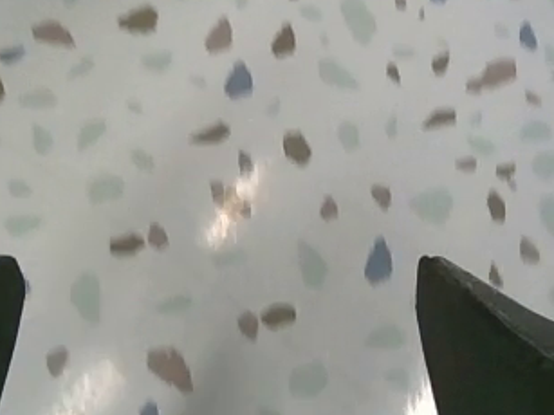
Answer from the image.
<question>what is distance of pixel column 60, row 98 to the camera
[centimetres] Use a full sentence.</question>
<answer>The distance between the lens and pixel column 60, row 98 is 30.5 cm.</answer>
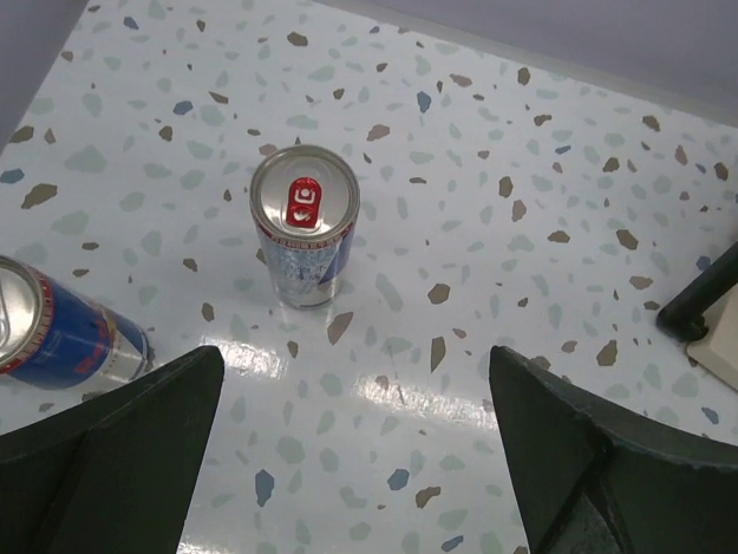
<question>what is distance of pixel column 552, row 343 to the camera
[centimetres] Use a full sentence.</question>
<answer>The distance between the lens and pixel column 552, row 343 is 34.9 cm.</answer>
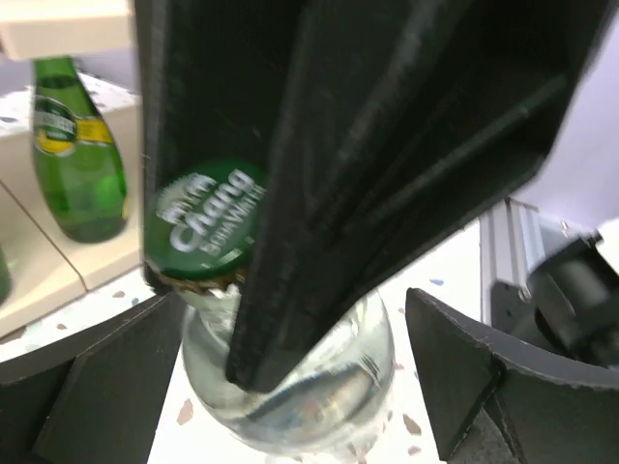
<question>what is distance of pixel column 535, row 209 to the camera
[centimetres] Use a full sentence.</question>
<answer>The distance between the lens and pixel column 535, row 209 is 59.1 cm.</answer>
